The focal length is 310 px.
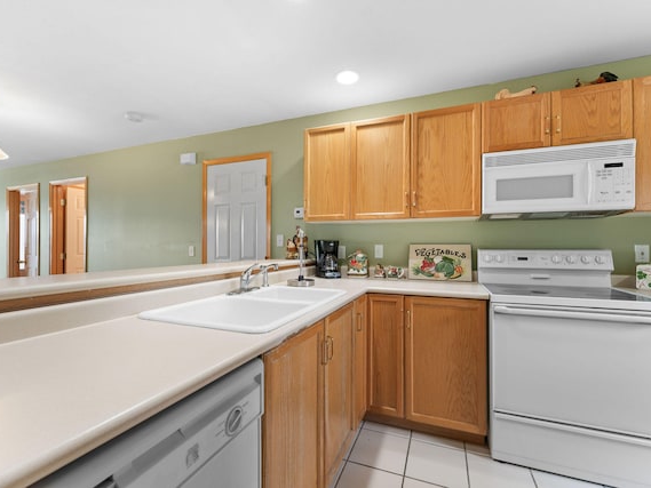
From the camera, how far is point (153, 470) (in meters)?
0.55

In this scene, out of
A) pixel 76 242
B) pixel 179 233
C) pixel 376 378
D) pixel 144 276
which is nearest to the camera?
pixel 144 276

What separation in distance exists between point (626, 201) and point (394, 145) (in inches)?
53.4

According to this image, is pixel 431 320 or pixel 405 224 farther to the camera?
pixel 405 224

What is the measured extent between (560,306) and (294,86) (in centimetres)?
223

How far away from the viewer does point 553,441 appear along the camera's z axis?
155 centimetres

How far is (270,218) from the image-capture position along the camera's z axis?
299 centimetres

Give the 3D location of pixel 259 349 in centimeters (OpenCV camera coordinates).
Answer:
(-18, 28, 83)

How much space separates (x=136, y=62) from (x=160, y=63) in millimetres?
152

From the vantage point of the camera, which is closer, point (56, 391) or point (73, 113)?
point (56, 391)

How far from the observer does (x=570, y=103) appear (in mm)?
1753

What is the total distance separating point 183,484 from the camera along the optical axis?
0.60 metres

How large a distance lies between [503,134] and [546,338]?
1.22 m

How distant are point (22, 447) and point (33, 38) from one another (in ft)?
7.97

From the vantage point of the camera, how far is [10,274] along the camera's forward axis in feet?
15.5

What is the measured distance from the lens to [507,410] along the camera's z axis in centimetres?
163

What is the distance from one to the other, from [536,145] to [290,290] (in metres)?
1.73

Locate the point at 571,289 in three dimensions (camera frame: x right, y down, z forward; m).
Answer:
(1.51, 0.28, 1.84)

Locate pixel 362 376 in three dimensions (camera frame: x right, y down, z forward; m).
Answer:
(0.23, 0.82, 1.89)

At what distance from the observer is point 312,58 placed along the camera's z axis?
6.52ft

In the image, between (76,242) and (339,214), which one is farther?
(76,242)

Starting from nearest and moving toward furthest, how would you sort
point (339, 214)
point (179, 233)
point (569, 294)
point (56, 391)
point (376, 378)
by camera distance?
point (56, 391) < point (569, 294) < point (376, 378) < point (339, 214) < point (179, 233)

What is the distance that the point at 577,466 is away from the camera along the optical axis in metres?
1.51
